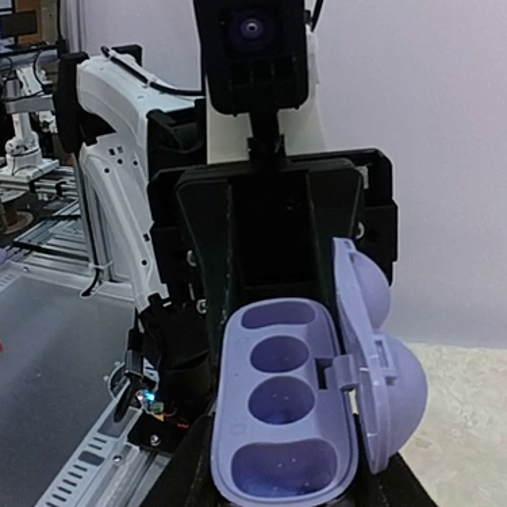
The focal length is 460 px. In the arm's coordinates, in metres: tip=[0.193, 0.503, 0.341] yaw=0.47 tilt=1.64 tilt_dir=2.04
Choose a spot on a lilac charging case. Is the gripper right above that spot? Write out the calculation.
Lilac charging case: at (284, 444)
Going straight down, the gripper lands at: (284, 436)
Error right in the picture ≈ 0.000 m
Error up in the picture ≈ -0.015 m
Picture right, in the arm's axes = (cos(yaw), sin(yaw)) = (cos(0.47), sin(0.47)) = (0.892, 0.453)
Picture up, in the arm's axes = (-sin(yaw), cos(yaw)) = (-0.453, 0.892)
Move = error right · picture right + error up · picture up = 0.000 · (0.892, 0.453) + (-0.015) · (-0.453, 0.892) = (0.007, -0.013) m
Target = tip + move = (0.193, 0.503) + (0.007, -0.013) = (0.200, 0.490) m
Length of the move = √(0.007² + (-0.013)²) = 0.015 m
Lined up (within 0.02 m)? 0.015 < 0.02, so yes
